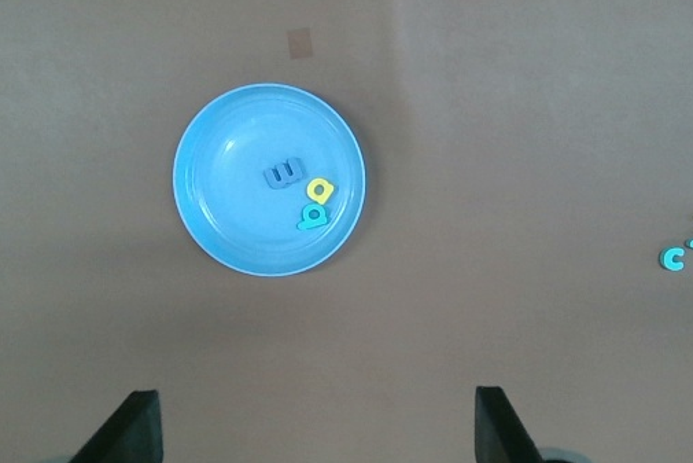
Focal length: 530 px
The span of the blue plate at (250, 153) from edge to edge is 0.197 m.
In camera coordinates, the blue plate at (250, 153) has a depth of 0.562 m.
